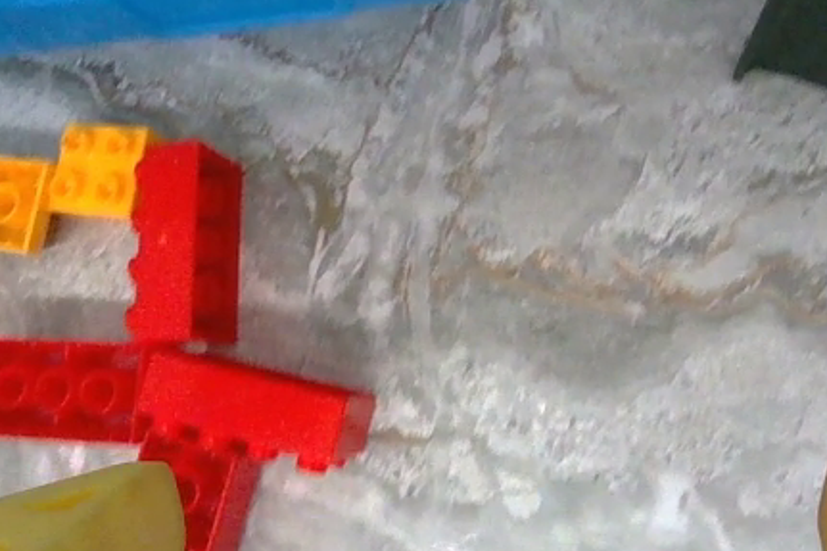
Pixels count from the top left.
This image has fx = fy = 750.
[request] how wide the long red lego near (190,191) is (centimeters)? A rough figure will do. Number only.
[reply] 3
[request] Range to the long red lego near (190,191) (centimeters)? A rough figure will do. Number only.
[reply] 24
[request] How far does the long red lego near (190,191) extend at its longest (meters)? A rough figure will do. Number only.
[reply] 0.06
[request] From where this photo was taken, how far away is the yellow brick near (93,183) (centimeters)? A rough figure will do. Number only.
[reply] 25
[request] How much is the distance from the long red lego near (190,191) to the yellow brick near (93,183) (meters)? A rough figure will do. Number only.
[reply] 0.05
